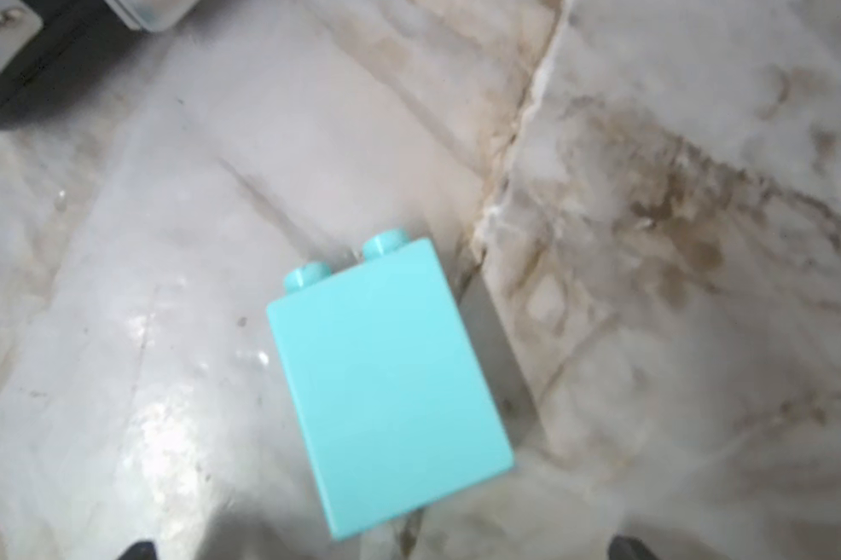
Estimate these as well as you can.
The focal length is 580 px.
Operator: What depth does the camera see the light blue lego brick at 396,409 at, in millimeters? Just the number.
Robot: 97
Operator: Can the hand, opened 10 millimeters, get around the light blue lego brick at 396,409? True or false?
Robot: False
